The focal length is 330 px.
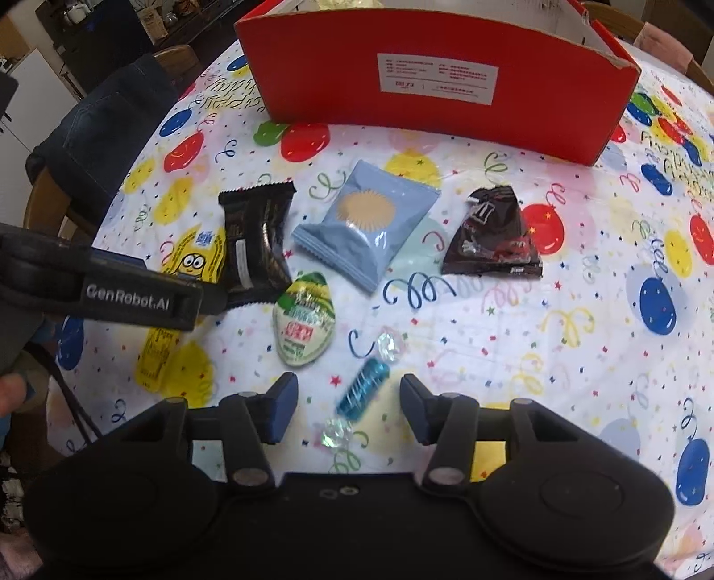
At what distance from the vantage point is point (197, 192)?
244 millimetres

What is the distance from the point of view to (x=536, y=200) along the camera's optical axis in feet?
0.658

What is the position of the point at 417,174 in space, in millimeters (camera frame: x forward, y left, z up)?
(221, -47, 92)

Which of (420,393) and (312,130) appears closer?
(420,393)

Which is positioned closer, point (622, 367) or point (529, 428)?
point (529, 428)

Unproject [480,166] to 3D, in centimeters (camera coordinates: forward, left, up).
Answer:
(21.5, -9.5, 10.0)

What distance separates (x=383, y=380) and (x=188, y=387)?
120mm

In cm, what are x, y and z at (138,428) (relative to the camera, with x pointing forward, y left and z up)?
(7.0, 5.5, -3.2)

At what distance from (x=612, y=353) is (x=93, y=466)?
24.2cm

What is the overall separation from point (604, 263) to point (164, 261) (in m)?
0.319

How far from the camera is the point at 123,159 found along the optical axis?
40.4 cm

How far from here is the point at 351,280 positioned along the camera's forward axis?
0.648 ft

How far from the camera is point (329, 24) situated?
0.512 ft

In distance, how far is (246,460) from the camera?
2.43 inches

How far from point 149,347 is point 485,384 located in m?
0.215

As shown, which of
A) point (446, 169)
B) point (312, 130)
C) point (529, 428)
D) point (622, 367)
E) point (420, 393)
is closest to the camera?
point (529, 428)

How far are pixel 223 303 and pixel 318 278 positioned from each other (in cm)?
5.9

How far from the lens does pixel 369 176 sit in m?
0.214

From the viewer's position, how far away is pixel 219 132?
0.270m

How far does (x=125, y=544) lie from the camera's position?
32 millimetres

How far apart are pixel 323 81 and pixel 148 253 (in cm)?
19.0

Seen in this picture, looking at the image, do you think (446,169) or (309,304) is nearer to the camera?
(309,304)

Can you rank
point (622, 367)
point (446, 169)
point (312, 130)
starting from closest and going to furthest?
point (622, 367) → point (446, 169) → point (312, 130)
